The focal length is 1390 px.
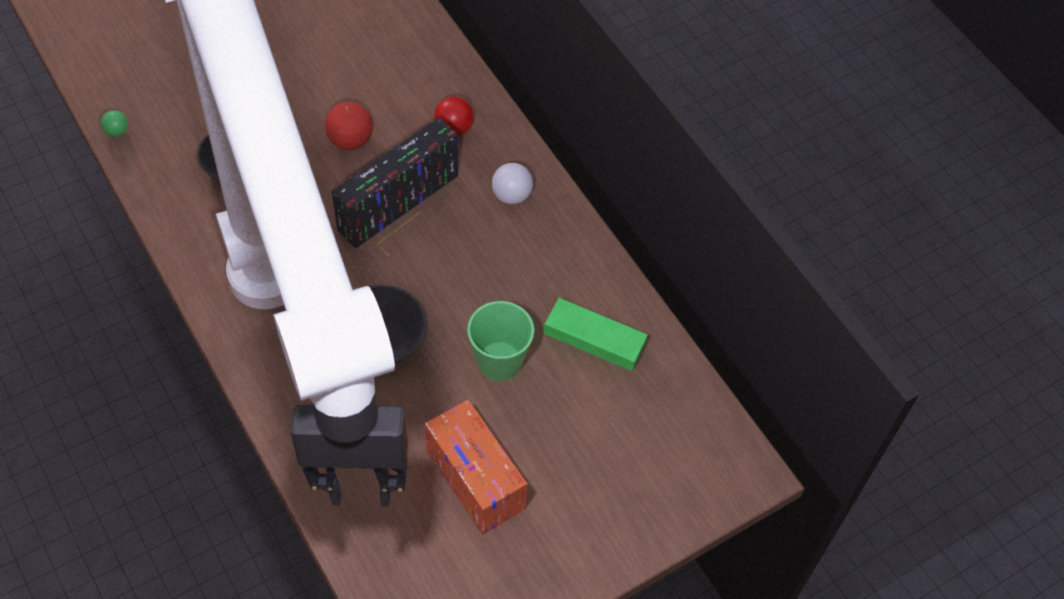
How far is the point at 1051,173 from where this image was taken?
9.947 feet

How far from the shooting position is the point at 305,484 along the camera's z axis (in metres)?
1.70

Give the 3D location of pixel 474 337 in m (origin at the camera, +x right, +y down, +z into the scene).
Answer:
(-0.073, 0.048, 1.757)

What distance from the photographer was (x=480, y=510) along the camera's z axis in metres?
1.62

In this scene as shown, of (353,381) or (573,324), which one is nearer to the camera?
(353,381)

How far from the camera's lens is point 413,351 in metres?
1.76

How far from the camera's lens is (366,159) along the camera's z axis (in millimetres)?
1961

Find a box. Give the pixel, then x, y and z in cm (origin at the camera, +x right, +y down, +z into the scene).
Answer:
[475,467], at (-6.6, 19.8, 163.7)

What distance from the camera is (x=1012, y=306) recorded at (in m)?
2.85

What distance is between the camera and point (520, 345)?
5.868 ft

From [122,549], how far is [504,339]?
107.5 centimetres

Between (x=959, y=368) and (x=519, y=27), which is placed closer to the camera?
(x=519, y=27)

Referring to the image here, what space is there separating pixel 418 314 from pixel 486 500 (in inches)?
11.86

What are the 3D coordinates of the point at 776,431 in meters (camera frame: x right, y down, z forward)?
(0.349, 0.188, 1.977)

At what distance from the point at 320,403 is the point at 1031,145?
230.3 cm

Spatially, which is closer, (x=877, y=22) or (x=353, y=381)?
(x=353, y=381)

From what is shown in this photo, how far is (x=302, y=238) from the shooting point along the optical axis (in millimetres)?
1159

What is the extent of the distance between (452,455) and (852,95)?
5.942 ft
